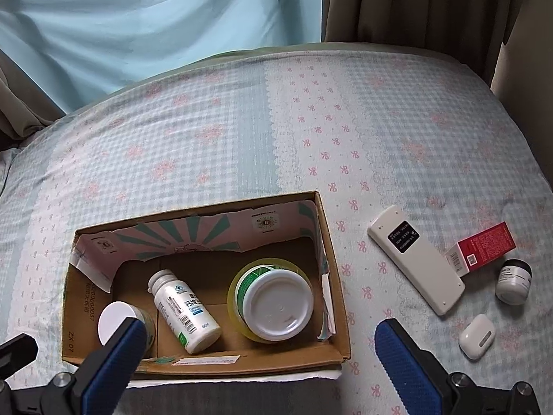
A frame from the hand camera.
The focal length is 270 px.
Q: Using only one horizontal arrow key, which one, left or right, walks a crosshair from the white round lid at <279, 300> onto the small white bottle at <191, 321>?
[1] right
[2] left
A: [2]
Q: Does a band rising from the image's bottom edge touch the white remote before it touches the small white bottle at <191, 321>?
[1] yes
[2] no
A: [2]
Q: If the camera pans right, does the white remote leave the frame earlier or later than whatever is at the centre right now?
[1] later
[2] earlier
A: [1]
Q: A person faces the camera. To push the white remote toward the small white bottle at <191, 321>, which way should they slide it, their right or left?
[1] left
[2] right
A: [2]
